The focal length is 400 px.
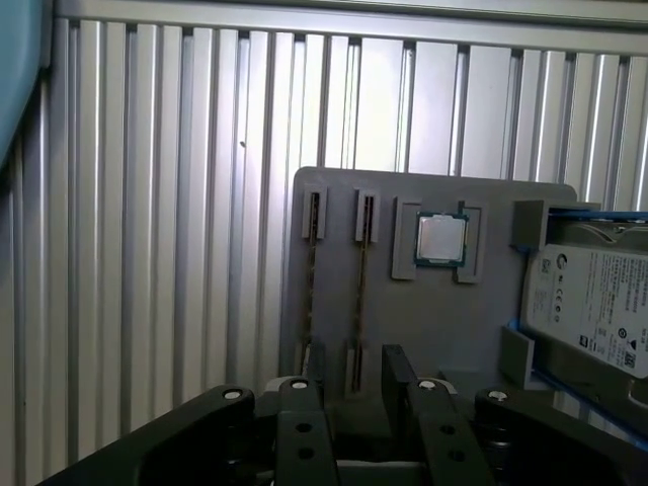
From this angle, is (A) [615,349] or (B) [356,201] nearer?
(A) [615,349]

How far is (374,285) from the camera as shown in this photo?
29.1 cm

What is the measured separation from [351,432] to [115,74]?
312 millimetres

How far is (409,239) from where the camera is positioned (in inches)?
11.02

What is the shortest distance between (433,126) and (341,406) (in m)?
0.218

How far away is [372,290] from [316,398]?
18.5 centimetres

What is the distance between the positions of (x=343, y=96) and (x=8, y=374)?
32.7cm

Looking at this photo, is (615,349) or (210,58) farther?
(210,58)

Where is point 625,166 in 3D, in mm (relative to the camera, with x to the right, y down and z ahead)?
(224, -60, 295)

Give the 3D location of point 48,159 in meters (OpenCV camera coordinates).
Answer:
(-0.201, -0.064, 0.287)

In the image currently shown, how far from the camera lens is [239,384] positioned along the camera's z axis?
0.997ft

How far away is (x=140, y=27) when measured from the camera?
280 mm

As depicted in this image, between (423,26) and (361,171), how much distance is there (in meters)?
0.112

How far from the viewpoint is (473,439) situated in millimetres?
88

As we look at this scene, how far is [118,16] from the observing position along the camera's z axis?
0.912 ft

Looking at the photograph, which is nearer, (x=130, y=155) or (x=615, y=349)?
(x=615, y=349)

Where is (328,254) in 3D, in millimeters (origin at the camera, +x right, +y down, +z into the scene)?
(3, 5, 288)

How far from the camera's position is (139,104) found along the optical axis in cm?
28.5

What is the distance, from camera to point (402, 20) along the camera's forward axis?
282 millimetres

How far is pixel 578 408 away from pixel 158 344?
1.079ft

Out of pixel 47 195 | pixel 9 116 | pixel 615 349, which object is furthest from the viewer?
pixel 47 195

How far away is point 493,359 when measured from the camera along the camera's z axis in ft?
0.978

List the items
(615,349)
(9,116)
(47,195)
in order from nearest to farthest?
1. (615,349)
2. (9,116)
3. (47,195)
